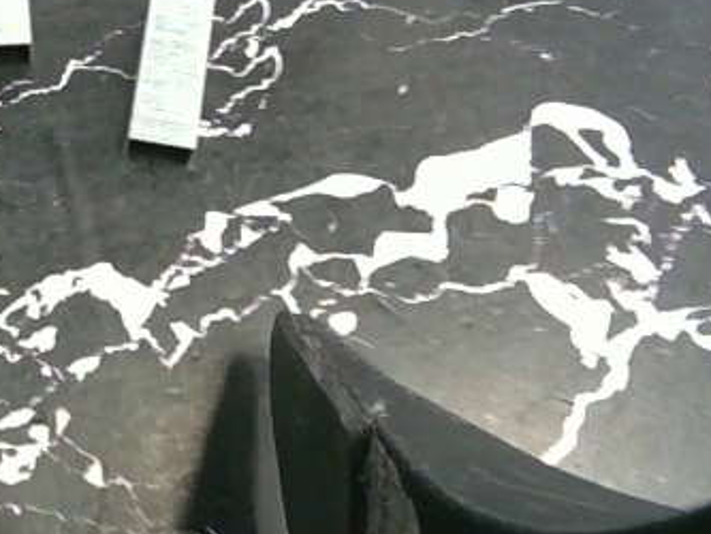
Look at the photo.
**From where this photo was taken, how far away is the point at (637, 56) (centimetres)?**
21.2 cm

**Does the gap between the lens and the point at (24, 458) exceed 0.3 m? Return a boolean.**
false

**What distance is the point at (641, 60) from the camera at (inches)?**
8.3 in

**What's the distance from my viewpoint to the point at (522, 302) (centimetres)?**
18.4 cm

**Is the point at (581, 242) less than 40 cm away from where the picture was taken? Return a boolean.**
true

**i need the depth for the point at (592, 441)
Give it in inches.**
7.0 in

